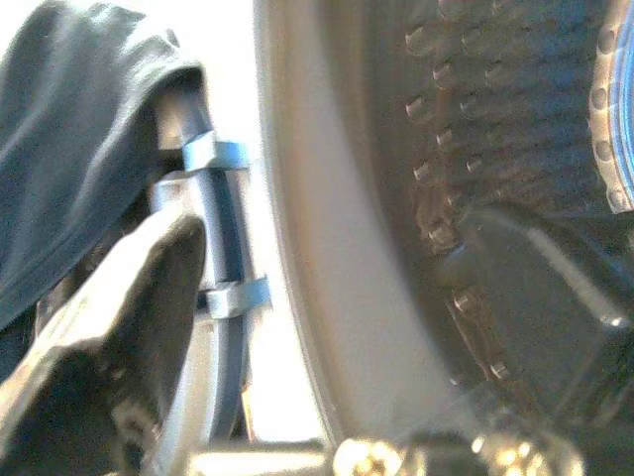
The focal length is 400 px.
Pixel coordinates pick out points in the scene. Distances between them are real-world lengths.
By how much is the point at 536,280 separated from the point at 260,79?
0.181m

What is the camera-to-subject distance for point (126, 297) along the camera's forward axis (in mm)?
61

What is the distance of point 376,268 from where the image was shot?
23.9cm

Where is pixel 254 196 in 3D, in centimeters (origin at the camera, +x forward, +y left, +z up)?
(22.2, 3.5, 1.9)

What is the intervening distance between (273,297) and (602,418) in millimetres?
171

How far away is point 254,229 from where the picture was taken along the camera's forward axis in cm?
22.2

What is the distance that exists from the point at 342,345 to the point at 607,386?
0.530 feet

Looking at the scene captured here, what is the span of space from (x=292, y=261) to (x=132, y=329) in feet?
0.519

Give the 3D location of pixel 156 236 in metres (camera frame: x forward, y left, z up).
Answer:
(0.075, 0.030, -0.001)

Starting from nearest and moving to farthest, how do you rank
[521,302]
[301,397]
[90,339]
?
[90,339] < [521,302] < [301,397]

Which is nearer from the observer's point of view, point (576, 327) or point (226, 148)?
point (576, 327)

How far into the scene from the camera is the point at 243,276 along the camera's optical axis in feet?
0.728

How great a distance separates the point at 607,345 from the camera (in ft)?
0.197

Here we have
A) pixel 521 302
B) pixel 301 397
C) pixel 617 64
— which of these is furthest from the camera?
pixel 617 64

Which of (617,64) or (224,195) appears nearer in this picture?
(224,195)

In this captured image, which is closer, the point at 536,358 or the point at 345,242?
the point at 536,358

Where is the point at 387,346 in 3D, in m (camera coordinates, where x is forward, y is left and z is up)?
(0.227, -0.040, -0.065)

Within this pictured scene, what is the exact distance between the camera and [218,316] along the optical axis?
0.715 feet

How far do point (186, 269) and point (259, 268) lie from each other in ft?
0.465

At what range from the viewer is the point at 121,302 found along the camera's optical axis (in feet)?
0.198

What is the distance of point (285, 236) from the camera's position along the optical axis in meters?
0.220

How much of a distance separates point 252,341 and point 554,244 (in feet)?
0.585

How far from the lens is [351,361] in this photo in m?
0.215
